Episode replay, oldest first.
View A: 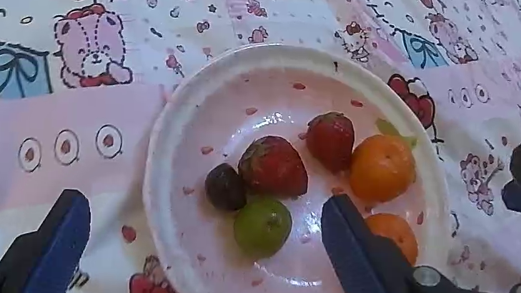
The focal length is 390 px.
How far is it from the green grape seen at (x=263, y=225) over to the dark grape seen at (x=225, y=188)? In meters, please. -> 0.029 metres.
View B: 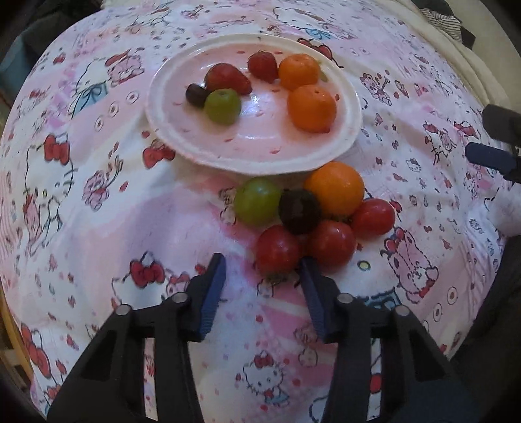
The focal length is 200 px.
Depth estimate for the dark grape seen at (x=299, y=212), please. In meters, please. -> 0.112 metres.
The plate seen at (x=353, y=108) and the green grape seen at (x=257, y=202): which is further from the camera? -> The plate.
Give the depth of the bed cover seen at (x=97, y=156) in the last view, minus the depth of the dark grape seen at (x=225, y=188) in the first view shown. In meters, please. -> -0.068 metres.
